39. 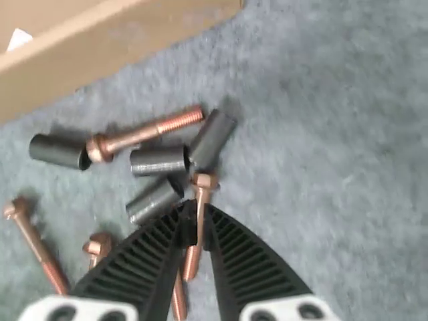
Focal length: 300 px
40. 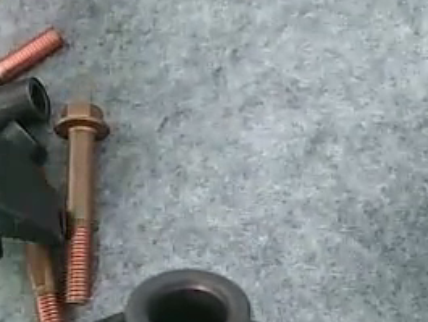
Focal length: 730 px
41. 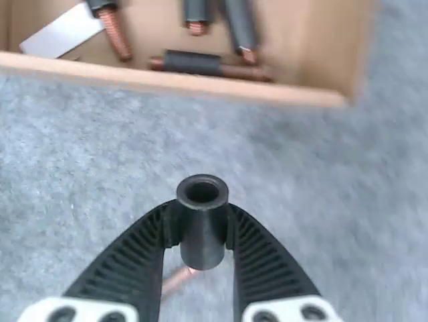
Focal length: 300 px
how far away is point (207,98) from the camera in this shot 19.6 cm.
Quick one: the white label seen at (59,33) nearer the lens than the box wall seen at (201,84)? No.
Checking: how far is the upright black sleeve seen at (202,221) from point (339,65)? 10.3 cm.
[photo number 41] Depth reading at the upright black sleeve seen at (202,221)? 10.6 cm.
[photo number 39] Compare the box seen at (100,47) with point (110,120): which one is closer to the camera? The box seen at (100,47).
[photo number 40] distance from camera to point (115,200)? 27.1 cm.
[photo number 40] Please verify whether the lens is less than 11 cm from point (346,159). No.
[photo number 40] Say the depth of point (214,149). 26.6 cm.
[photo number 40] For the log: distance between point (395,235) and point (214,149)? 7.3 cm.
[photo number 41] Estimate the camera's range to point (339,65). 14.8 cm.
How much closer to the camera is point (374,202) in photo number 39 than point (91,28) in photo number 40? 11.9 cm.
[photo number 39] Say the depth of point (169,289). 9.9 cm.
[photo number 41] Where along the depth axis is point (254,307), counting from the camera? 7.7 cm.
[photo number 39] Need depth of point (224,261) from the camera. 9.7 cm.
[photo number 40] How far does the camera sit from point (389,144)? 24.6 cm.
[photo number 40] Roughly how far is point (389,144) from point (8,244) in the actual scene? 14.6 cm.
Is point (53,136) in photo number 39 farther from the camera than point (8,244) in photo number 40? No.
